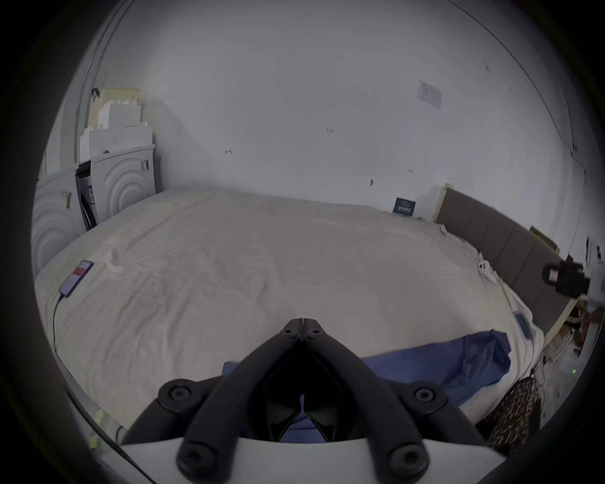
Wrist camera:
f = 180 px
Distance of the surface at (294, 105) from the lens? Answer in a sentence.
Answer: The distance between the lens and the surface at (294, 105) is 34.7 in.
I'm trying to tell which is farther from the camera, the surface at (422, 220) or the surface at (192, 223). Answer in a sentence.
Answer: Ranking the surface at (422, 220) and the surface at (192, 223) by depth, the farther comes out as the surface at (422, 220).
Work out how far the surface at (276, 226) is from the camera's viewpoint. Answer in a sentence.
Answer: From the look of it, the surface at (276, 226) is 26.6 in from the camera.
